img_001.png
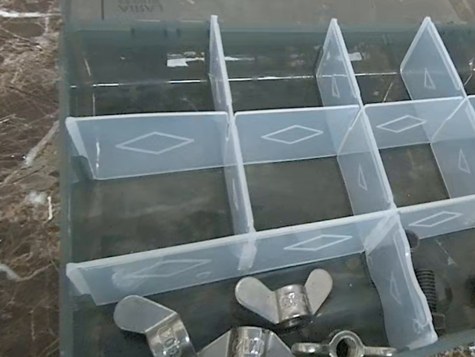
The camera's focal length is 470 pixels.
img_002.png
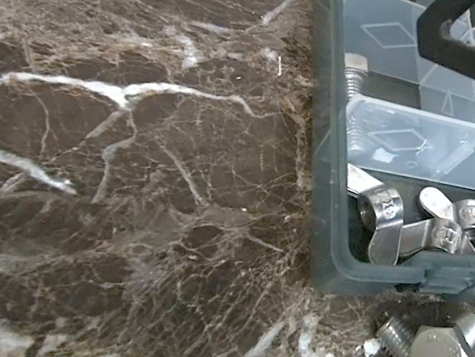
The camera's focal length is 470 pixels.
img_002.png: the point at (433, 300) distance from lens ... 22.4 cm.
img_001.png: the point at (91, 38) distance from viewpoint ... 28.8 cm.
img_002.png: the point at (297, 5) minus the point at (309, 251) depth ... 6.2 cm.
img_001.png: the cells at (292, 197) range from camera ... 29.4 cm.
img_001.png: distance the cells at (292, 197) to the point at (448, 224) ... 9.9 cm.
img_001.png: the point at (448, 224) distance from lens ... 27.1 cm.
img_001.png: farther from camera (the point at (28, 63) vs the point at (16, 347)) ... The point at (28, 63).
